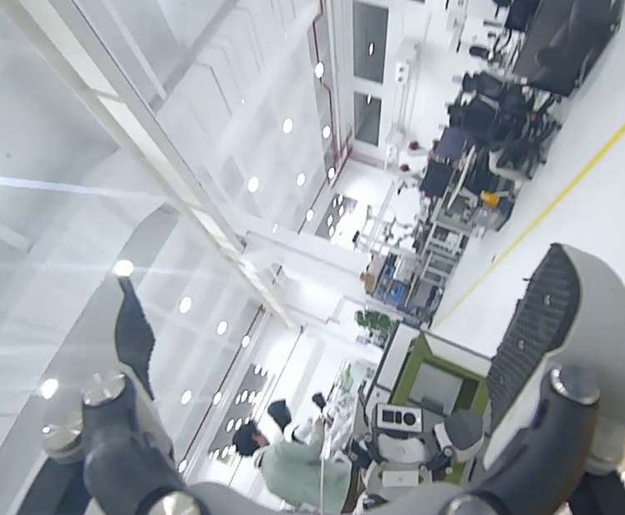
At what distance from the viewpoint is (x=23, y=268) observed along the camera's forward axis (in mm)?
3761

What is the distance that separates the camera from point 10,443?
403.0cm

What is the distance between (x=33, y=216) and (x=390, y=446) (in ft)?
13.826

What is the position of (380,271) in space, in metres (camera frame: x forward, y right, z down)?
(5.676, 0.945, 0.214)

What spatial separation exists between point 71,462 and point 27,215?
14.351 ft

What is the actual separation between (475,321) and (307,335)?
359.1cm

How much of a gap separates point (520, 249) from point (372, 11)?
4.379 m

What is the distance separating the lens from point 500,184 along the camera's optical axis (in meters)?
3.842

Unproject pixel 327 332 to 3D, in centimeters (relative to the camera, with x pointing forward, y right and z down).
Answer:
(657.1, 22.4, 124.3)

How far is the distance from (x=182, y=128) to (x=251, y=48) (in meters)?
1.222

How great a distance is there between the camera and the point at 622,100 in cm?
216.6

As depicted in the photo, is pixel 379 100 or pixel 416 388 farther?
pixel 379 100

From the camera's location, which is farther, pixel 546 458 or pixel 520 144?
pixel 520 144

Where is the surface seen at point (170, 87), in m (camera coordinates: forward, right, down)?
(4.107, -1.455, -1.729)

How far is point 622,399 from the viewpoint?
2.77 inches

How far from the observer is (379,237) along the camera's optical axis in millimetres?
5960

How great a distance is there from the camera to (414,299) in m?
5.498

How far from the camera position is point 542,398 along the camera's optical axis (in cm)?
6.8

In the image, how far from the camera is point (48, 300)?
3.967 m

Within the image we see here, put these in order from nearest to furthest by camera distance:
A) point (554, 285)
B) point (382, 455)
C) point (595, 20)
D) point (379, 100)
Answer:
point (554, 285) → point (382, 455) → point (595, 20) → point (379, 100)

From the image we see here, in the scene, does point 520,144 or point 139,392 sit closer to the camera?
point 139,392

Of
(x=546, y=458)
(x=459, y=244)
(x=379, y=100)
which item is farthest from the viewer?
(x=379, y=100)

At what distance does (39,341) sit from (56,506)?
4816 mm
